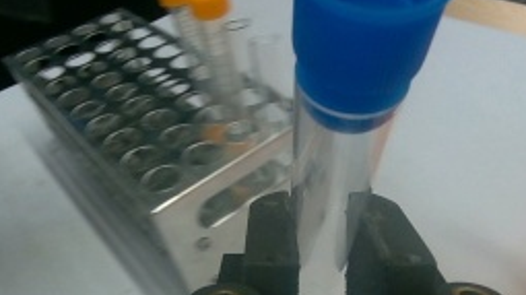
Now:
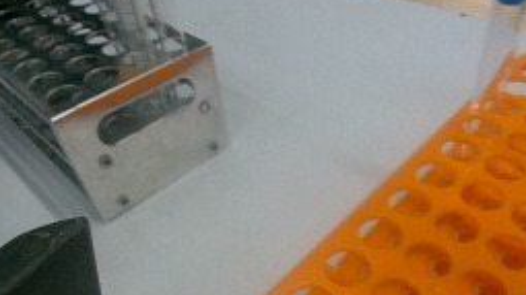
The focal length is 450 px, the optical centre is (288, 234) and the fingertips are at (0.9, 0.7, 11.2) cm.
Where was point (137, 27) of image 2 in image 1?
[233, 89]
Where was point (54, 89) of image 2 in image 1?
[151, 170]
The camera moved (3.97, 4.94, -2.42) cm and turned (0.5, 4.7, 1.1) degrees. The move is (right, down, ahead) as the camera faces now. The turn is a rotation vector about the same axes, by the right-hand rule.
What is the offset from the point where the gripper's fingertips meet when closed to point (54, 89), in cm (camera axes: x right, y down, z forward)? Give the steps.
Same point in image 1: (151, 170)
Lens distortion: small
Corrected for the turn = (151, 170) rotated by (-0.5, -4.7, -1.1) degrees = (109, 175)
Disparity in y = 175 − 89 = 86 px
Pixels from centre = 175 − 234 = -59 px
Depth = (focal length × move down − pixels from centre × move ahead) / disparity = (450 × 4.94 − (-59) × (-2.42)) / 86 = (2223 − 142.78) / 86 = 2080.22 / 86 = 24.2 cm
Right of the camera ≈ -12.7 cm
Down from the camera ≈ -7.9 cm
Offset = (right, down, depth) − fingertips = (-12.7, -7.9, 24.2) − (0.9, 0.7, 11.2) = (-13.6, -8.6, 13.0) cm
Between the fingers? no
